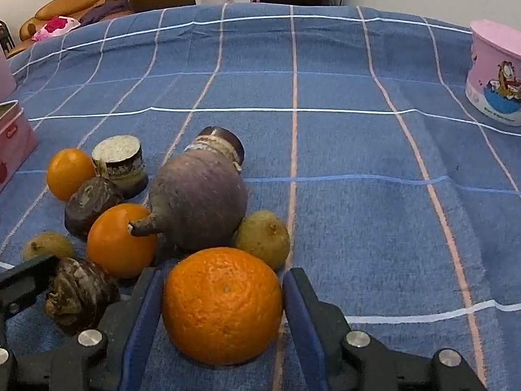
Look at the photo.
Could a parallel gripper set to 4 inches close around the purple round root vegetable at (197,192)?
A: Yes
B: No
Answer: A
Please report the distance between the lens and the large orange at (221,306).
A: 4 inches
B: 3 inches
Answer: A
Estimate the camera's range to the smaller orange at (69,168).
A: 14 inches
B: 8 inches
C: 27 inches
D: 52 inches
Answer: B
